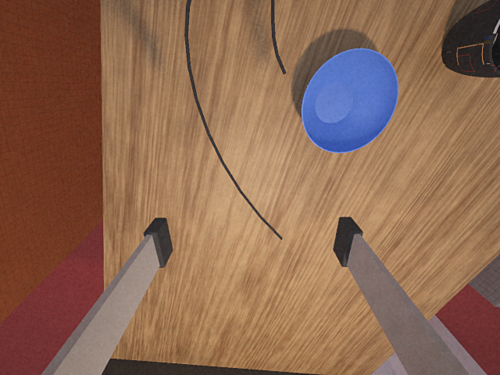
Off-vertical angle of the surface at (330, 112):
90 degrees
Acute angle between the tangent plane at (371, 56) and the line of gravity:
20 degrees
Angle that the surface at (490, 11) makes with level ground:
87 degrees
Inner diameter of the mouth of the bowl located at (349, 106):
11.3 cm
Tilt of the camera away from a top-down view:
26 degrees
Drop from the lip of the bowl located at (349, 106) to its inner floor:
4.3 cm
